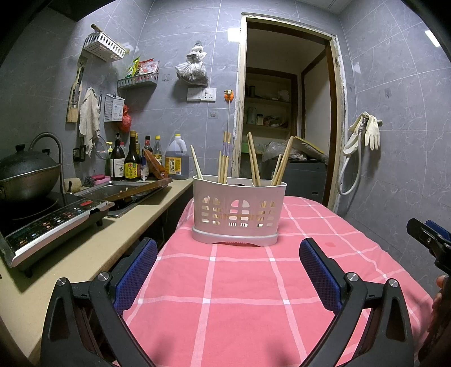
In this image, is the white perforated utensil holder near <229, 213> narrower than 30 cm? True or false?
Answer:
True.
How much is the distance from the white perforated utensil holder near <229, 213> to the doorway near <282, 56>?
Answer:
Roughly 248.2 cm in a straight line.
Depth reading at the doorway near <282, 56>?
Answer:
The doorway near <282, 56> sits about 175.8 cm away.
